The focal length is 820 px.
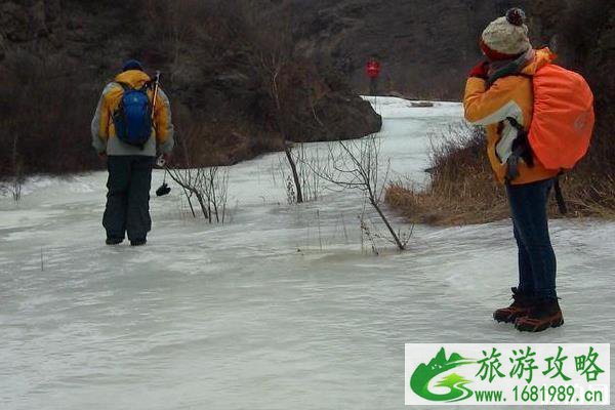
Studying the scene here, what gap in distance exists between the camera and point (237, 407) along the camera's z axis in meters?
3.18

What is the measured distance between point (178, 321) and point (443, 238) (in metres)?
3.15

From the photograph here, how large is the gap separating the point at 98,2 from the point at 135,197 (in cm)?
1560

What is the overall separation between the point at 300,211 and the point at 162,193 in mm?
2071

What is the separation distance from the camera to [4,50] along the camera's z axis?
17.8 metres

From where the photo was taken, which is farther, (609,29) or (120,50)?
(120,50)

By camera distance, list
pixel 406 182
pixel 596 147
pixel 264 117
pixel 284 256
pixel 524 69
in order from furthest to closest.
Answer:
pixel 264 117
pixel 406 182
pixel 596 147
pixel 284 256
pixel 524 69

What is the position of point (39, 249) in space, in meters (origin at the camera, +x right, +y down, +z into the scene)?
(-2.52, 0.42, 7.70)

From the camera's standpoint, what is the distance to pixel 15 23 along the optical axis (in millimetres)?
19109

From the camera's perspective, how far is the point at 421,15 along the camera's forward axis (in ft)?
201

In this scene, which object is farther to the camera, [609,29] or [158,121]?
[609,29]

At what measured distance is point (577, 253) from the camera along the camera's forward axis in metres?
5.75

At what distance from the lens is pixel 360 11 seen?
63062mm

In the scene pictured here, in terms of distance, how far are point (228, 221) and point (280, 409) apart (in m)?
6.39

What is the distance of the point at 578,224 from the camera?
6.60 meters

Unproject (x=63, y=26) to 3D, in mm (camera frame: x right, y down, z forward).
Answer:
(-6113, -4472, 20516)

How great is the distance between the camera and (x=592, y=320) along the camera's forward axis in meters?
4.14

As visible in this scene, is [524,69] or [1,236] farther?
[1,236]

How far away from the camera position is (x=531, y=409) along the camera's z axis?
10.0ft

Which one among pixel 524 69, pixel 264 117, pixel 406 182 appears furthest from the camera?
pixel 264 117

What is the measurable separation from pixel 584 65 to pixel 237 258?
25.1 feet

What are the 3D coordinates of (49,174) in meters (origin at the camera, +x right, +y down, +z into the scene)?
(-4.51, -0.53, 14.37)

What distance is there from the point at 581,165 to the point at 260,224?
3.43 metres
